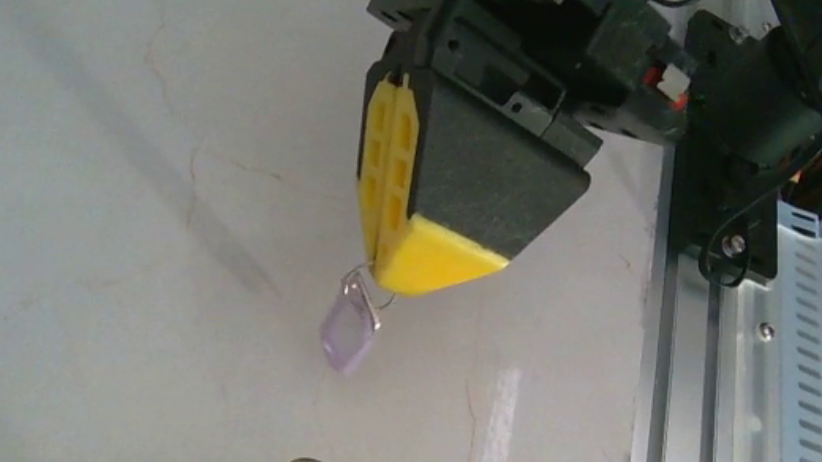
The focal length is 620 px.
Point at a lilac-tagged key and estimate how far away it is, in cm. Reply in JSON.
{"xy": [351, 323], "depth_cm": 26.0}
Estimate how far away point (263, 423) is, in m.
0.234
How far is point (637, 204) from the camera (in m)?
0.348
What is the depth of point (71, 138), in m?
0.247
